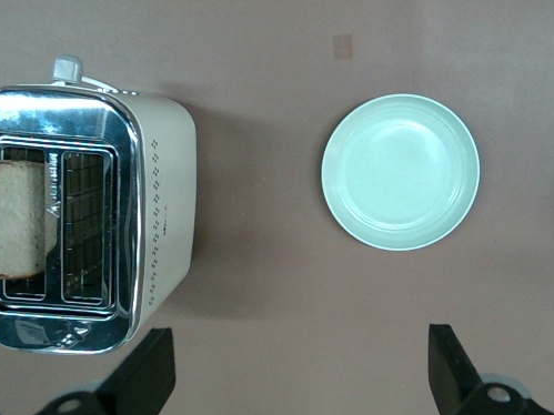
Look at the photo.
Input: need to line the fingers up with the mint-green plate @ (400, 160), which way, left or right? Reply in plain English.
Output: The answer is right.
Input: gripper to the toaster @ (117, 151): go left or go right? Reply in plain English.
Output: For the toaster @ (117, 151), it's left.
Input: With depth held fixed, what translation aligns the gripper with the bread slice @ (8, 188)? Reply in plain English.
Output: It needs 25.9 centimeters left and 3.3 centimeters up.
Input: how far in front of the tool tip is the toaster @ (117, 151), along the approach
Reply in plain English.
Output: 21.3 centimeters in the pointing direction.
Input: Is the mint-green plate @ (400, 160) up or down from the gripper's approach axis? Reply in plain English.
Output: The gripper should go up.
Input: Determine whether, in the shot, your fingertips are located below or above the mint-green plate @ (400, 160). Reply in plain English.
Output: The fingertips appear below the mint-green plate @ (400, 160) in the shot.
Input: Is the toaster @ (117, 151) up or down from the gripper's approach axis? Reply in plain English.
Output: The gripper should go up.
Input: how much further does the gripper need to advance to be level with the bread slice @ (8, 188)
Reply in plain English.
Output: Something like 19.4 centimeters.
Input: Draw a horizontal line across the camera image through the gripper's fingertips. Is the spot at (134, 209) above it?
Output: Yes.
